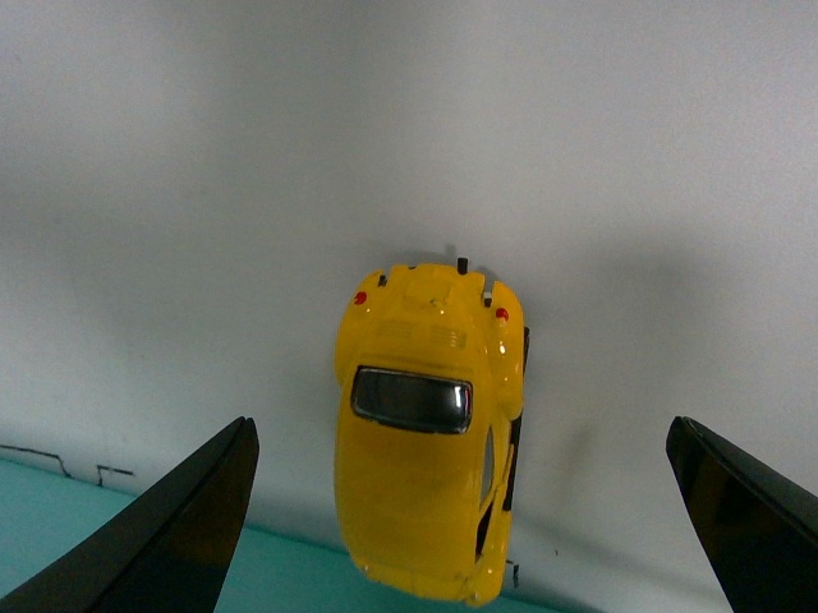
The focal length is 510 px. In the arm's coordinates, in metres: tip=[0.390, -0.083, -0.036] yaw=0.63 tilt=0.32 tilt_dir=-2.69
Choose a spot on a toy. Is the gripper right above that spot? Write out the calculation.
Toy: pixel (427, 448)
Where the gripper would land: (453, 421)
Error right in the picture ≈ -0.002 m
Error up in the picture ≈ 0.000 m
Picture right, in the arm's axes = (cos(yaw), sin(yaw)) = (cos(0.63), sin(0.63)) = (0.808, 0.589)
Picture up, in the arm's axes = (-sin(yaw), cos(yaw)) = (-0.589, 0.808)
Move = error right × picture right + error up × picture up = -0.002 × (0.808, 0.589) + 0.000 × (-0.589, 0.808) = (-0.002, -0.001) m
Target = tip + move = (0.390, -0.083) + (-0.002, -0.001) = (0.388, -0.084) m
Distance to move = √((-0.002)² + (-0.001)²) = 0.002 m
Lined up (within 0.02 m)? 0.002 < 0.02, so yes
